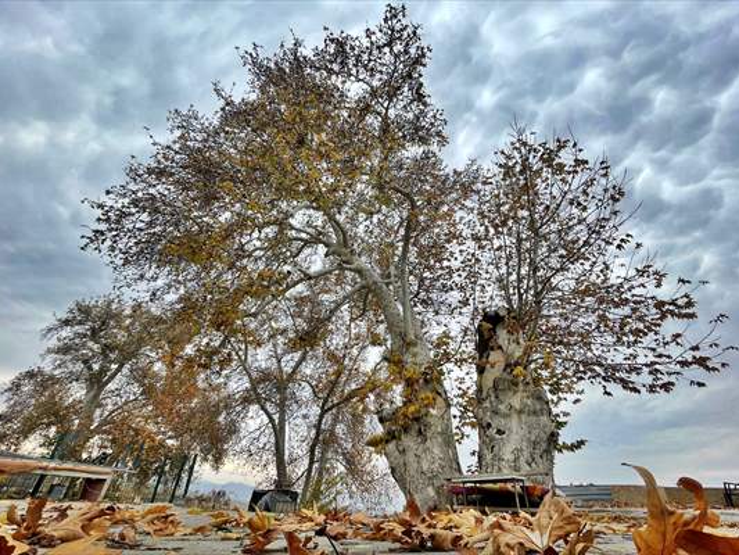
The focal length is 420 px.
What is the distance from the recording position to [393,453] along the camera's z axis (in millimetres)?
7121

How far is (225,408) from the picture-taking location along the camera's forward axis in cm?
1736

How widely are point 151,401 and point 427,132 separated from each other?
18.2 metres

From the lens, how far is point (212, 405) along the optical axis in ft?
57.4

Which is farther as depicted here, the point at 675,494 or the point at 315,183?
the point at 675,494

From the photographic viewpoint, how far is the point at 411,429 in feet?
23.4

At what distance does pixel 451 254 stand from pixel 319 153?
4.80 metres

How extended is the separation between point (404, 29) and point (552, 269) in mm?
5960

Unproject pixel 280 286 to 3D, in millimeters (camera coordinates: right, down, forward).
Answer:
(-1768, 174, 8438)

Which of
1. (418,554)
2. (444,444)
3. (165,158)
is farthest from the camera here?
(165,158)

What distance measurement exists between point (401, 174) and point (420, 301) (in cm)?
367

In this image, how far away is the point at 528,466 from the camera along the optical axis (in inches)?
255

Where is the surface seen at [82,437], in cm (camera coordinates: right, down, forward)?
(-1312, 732, 1957)

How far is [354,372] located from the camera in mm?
17329

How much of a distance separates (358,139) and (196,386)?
1337 cm

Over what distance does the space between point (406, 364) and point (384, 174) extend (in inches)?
152

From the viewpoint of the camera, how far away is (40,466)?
4885 millimetres

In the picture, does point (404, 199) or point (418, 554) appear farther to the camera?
point (404, 199)

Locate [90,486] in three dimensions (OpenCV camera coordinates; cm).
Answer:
(-527, 395, 809)

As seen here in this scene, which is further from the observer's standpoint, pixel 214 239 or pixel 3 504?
pixel 214 239

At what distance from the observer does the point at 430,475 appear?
6692 mm

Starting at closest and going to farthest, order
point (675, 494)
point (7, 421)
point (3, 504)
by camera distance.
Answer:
point (3, 504), point (675, 494), point (7, 421)

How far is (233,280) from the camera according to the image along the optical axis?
27.0 ft
